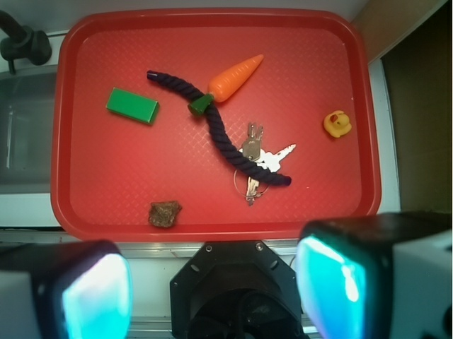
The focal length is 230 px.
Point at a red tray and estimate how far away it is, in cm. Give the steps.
Position in the image: (211, 21)
Edges: (54, 126), (374, 123)
Apparent size = sqrt((374 - 54)**2 + (126 - 123)**2) = 320 px
True size ~ 40.3 cm
Distance from the camera = focal length * true size / apparent size = 230 * 40.3 / 320 = 29.0 cm
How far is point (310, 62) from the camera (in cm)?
30.6
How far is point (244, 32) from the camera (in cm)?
30.7
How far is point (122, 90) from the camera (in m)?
0.289
